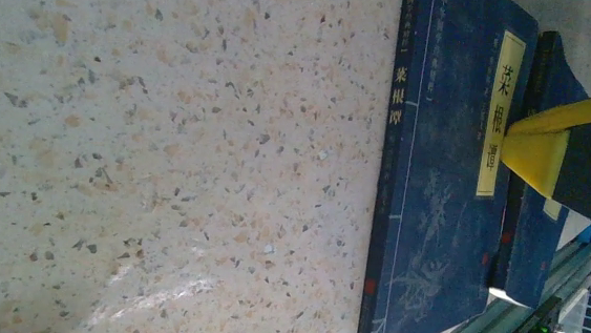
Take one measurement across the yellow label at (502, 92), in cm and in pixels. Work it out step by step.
Real size ≈ 9.3 cm
Edge pixels: (481, 195), (515, 36)
Size in the image = √((515 − 481)² + (195 − 36)²) = 163 px
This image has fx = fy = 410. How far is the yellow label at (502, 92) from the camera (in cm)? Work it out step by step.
Depth = focal length × real size ÷ size in the image = 410 × 9.3 ÷ 163 = 23.4 cm
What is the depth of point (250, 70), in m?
0.12
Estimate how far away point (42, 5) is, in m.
0.09
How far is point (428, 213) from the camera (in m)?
0.20
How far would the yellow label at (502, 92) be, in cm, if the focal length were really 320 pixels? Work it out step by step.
Depth = focal length × real size ÷ size in the image = 320 × 9.3 ÷ 163 = 18.3 cm
